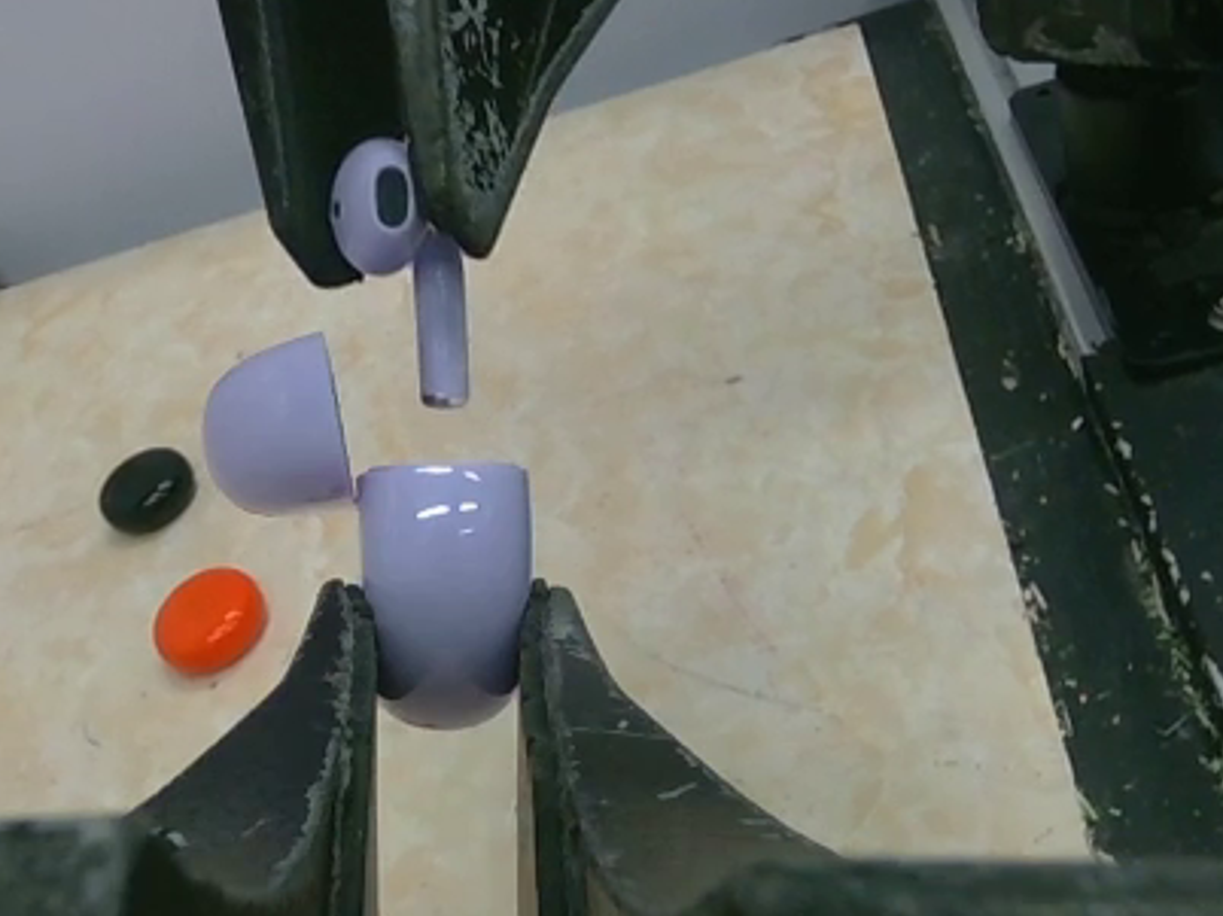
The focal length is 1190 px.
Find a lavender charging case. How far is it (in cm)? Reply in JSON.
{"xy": [445, 588], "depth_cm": 13.0}
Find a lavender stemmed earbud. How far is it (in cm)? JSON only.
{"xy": [378, 208], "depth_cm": 13.3}
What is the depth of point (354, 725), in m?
0.105
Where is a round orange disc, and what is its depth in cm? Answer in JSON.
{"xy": [208, 622], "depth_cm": 48.8}
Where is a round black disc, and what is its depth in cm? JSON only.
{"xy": [147, 488], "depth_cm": 57.9}
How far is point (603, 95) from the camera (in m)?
0.788
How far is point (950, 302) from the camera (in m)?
0.486
